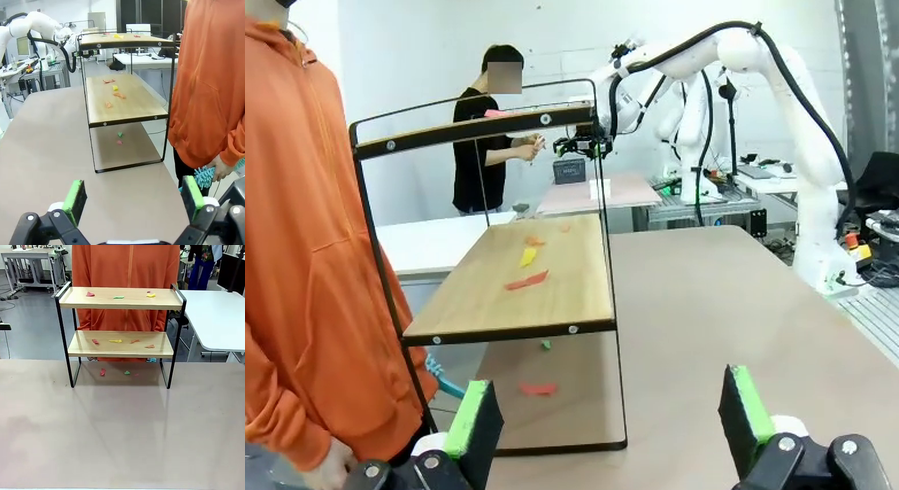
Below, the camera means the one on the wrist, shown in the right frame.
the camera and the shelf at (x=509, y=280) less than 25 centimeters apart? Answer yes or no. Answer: no
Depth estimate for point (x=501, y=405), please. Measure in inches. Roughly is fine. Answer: 20 inches
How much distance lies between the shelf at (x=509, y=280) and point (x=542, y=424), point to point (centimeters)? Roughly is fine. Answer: 18 centimeters
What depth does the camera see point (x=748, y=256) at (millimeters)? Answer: 890 millimeters
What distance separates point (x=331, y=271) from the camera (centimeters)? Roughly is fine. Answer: 49 centimeters
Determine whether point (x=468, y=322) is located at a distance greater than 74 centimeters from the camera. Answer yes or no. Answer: no
